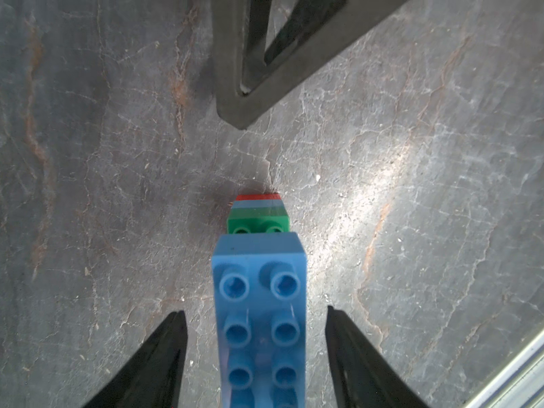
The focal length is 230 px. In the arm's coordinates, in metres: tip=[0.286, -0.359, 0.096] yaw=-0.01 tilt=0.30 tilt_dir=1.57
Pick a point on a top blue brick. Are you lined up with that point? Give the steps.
Top blue brick: at (259, 318)
Where the gripper would land: (252, 327)
Error right in the picture ≈ 0.003 m
Error up in the picture ≈ 0.017 m
Picture right, in the arm's axes = (cos(yaw), sin(yaw)) = (cos(-0.01), sin(-0.01)) = (1.000, -0.010)
Picture up, in the arm's axes = (-sin(yaw), cos(yaw)) = (0.010, 1.000)
Move = error right × picture right + error up × picture up = 0.003 × (1.000, -0.010) + 0.017 × (0.010, 1.000) = (0.003, 0.017) m
Target = tip + move = (0.286, -0.359) + (0.003, 0.017) = (0.289, -0.342) m
Distance to move = √(0.003² + 0.017²) = 0.017 m
Lined up (within 0.02 m)? 0.017 < 0.02, so yes
